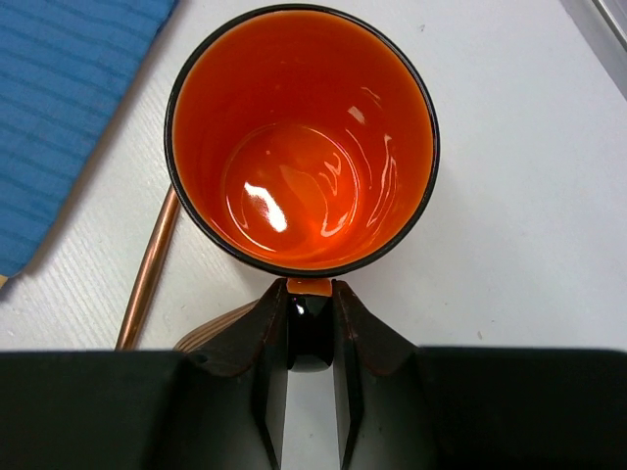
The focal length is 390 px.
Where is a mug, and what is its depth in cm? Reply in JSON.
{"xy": [304, 137], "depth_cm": 17.6}
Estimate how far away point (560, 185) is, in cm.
22.5
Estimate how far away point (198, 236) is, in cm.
19.5
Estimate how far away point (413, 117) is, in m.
0.132
